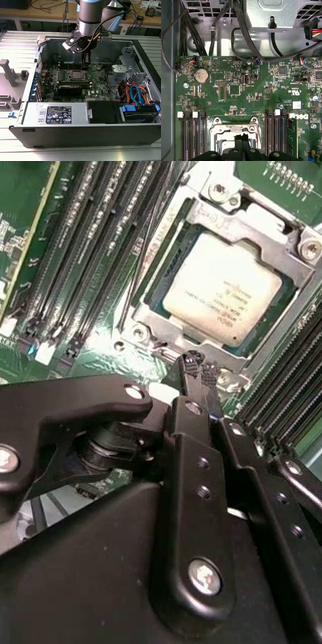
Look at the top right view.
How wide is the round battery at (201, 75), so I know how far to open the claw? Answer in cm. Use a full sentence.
The real width of the round battery at (201, 75) is roughly 1.9 cm.
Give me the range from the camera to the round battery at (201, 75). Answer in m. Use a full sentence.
The estimated depth of the round battery at (201, 75) from the camera is 0.196 m.
